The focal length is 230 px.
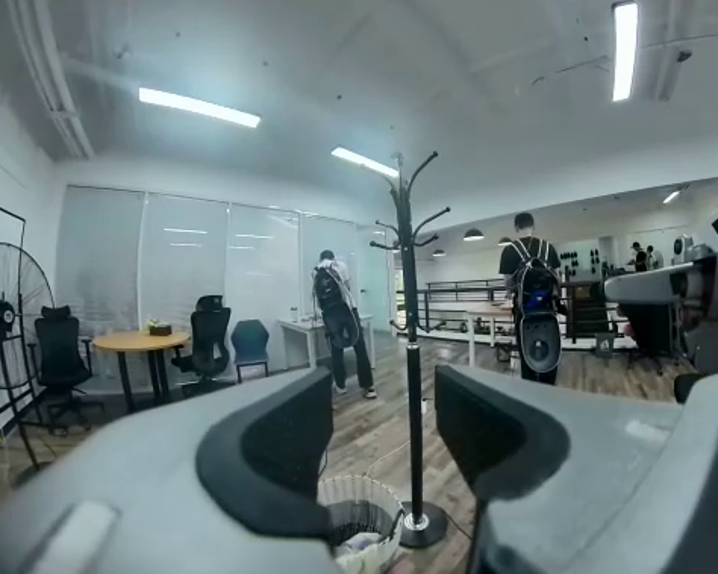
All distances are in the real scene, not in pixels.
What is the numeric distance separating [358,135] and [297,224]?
1782 mm

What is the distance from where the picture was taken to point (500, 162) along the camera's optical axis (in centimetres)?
284.9

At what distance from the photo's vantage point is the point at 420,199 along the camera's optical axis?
4.13 meters

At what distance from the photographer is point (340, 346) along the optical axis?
237.8 centimetres

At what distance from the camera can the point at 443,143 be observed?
10.969 feet

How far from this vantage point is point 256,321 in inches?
108.18

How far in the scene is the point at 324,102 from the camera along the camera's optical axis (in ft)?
8.14

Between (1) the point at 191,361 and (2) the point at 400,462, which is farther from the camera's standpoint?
(1) the point at 191,361

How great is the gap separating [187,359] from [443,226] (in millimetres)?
4191

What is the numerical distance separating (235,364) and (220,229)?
5.548 ft

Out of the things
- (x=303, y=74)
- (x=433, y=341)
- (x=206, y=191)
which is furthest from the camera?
(x=433, y=341)

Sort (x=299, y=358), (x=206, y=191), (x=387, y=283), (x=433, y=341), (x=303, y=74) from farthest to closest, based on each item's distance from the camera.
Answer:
(x=387, y=283) > (x=433, y=341) > (x=299, y=358) > (x=206, y=191) > (x=303, y=74)

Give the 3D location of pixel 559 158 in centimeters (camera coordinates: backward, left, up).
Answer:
(-217.0, -280.9, 174.1)

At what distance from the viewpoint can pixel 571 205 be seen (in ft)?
7.39

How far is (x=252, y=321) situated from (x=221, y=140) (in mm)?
2531

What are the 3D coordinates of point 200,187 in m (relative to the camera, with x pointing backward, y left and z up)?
(-2.504, 2.097, 1.234)

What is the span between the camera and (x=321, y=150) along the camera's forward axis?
3.55 metres

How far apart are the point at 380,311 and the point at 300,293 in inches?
68.50

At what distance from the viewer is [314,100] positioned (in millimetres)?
2429

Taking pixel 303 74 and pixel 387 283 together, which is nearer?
pixel 303 74

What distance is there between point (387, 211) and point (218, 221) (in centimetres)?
324.1

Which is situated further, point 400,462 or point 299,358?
point 299,358

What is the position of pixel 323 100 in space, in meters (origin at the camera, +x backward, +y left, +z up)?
(-2.445, 0.533, 2.464)
